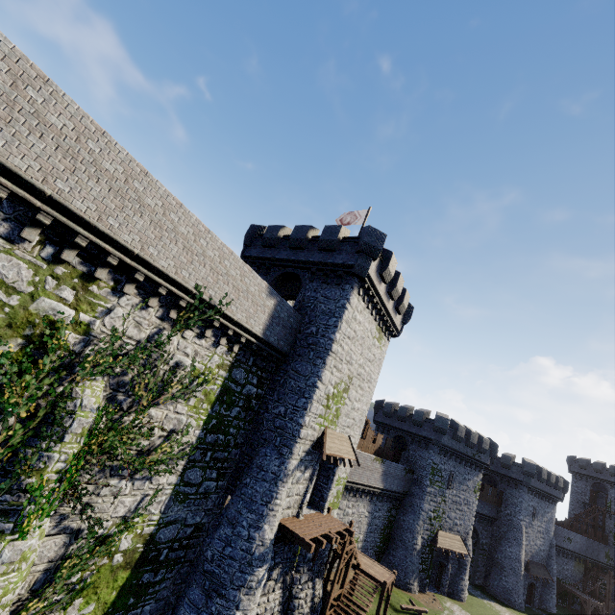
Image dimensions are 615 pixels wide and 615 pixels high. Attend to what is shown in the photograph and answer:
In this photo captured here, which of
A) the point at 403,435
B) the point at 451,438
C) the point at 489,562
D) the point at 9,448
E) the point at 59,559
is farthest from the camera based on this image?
the point at 489,562

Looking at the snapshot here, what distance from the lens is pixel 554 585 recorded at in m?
42.4

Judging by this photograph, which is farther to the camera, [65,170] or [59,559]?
[59,559]

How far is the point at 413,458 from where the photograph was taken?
118 ft

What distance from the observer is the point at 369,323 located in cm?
2186

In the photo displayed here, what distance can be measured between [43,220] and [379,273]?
55.9 feet

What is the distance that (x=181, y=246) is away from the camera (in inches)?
458

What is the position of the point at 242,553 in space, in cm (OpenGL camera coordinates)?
(-296, -1122, -1405)

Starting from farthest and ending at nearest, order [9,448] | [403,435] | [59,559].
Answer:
[403,435]
[59,559]
[9,448]

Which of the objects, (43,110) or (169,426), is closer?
(43,110)

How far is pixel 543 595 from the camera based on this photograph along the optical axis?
4175 cm

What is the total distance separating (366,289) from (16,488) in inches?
706

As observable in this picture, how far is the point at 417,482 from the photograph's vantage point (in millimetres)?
34062

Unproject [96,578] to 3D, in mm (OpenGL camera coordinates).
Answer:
(-7835, -10048, -11422)

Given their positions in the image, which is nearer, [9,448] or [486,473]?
[9,448]

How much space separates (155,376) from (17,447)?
4073mm

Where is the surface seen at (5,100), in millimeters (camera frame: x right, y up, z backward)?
(-7183, 4922, -7309)

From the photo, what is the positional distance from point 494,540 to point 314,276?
4790 cm

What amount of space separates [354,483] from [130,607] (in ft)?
62.6

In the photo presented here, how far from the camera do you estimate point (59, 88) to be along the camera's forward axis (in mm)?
8070

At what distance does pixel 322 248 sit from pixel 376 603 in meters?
28.9

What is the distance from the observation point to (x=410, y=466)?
3572 centimetres

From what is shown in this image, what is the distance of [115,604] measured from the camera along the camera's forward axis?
1223 cm
